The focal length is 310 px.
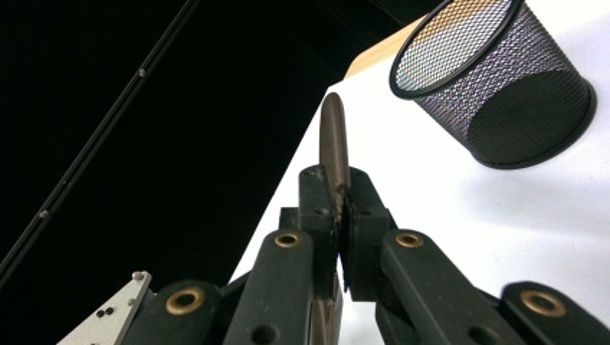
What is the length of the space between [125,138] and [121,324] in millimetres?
1049

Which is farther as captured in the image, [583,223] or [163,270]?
[163,270]

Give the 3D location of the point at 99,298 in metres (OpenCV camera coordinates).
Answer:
(-0.693, 0.429, 1.051)

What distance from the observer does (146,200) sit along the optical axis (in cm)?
111.9

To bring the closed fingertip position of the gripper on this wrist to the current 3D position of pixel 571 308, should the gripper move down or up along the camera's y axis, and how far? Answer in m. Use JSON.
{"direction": "down", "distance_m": 0.018}

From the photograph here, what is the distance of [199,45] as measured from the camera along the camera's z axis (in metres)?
1.216

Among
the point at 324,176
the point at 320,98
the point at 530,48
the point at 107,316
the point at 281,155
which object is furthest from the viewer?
the point at 320,98

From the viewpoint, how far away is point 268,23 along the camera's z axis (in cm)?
137.8

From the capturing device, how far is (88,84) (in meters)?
1.024

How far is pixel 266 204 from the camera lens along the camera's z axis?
136.6 cm

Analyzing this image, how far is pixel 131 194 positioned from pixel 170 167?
0.161 metres

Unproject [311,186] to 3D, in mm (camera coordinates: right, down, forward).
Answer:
(2, 4, 98)

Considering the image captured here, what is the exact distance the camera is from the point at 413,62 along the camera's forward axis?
228 millimetres

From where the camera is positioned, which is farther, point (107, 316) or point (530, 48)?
point (107, 316)

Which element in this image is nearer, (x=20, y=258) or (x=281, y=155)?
(x=20, y=258)

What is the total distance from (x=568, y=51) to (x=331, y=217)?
263 millimetres

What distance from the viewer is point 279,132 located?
4.620 feet

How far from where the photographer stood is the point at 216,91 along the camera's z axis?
1256 mm

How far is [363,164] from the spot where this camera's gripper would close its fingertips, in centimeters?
27.8

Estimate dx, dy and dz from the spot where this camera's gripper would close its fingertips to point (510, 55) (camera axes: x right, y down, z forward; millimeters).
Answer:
(100, -68, 52)

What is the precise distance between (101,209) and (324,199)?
1.189 metres

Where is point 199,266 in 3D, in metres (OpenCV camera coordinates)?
(-0.407, 0.368, 1.209)

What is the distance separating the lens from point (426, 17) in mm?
224

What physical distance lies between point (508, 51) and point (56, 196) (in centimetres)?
122.3

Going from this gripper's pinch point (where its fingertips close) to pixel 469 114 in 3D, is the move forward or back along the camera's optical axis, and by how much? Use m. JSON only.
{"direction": "forward", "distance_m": 0.077}

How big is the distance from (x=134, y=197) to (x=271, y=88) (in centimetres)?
70.7

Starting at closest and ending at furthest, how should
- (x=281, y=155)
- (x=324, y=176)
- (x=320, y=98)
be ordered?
(x=324, y=176) < (x=281, y=155) < (x=320, y=98)
